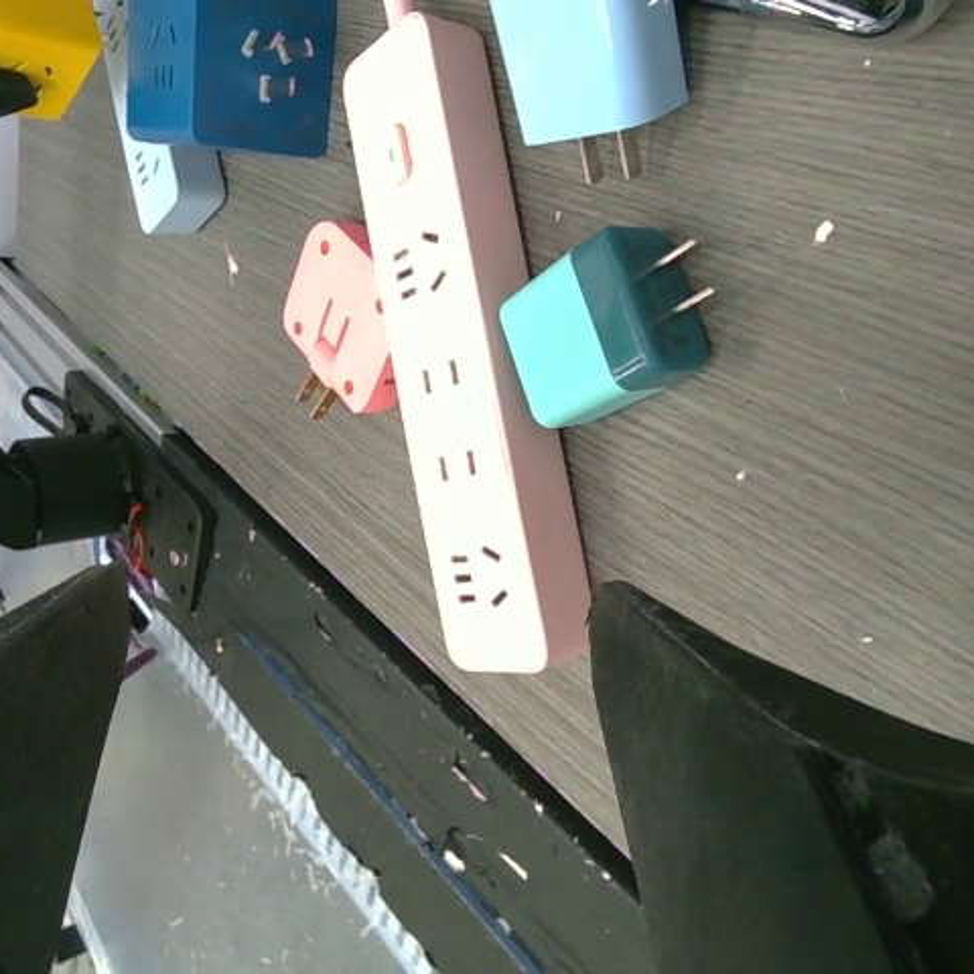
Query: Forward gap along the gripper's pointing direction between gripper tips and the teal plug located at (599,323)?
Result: 0.094 m.
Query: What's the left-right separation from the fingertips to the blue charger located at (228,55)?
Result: 0.050 m left.
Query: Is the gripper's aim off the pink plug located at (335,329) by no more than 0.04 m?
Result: No.
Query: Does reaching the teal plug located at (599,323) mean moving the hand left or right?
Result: Right.
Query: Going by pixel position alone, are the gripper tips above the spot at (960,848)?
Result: Yes.
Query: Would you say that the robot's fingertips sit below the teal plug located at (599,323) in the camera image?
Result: Yes.
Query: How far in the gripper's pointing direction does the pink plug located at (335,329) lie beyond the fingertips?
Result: 0.176 m.
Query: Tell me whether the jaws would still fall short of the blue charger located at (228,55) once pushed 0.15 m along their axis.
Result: Yes.
